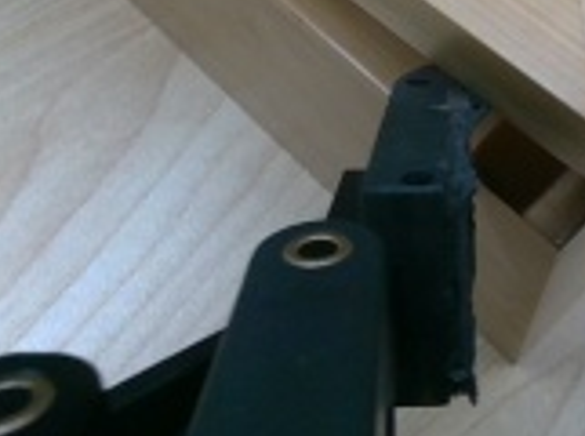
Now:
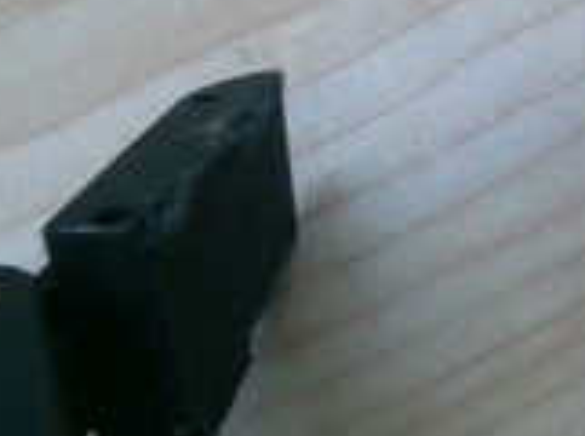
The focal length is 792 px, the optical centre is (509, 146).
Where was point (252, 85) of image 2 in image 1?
on the gripper
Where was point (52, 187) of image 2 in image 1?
out of view
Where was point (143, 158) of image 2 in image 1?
on the gripper
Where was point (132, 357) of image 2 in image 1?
on the gripper
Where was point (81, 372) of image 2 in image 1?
on the gripper
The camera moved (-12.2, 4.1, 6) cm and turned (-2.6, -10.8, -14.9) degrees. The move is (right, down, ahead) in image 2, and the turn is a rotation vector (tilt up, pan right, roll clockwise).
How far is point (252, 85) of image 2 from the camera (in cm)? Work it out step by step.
Same point in image 1: it moves with the camera, so can't triangulate
Depth ≈ 8.8 cm
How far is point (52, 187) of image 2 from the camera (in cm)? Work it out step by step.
Same point in image 1: out of view, so can't triangulate
Depth ≈ 10.5 cm
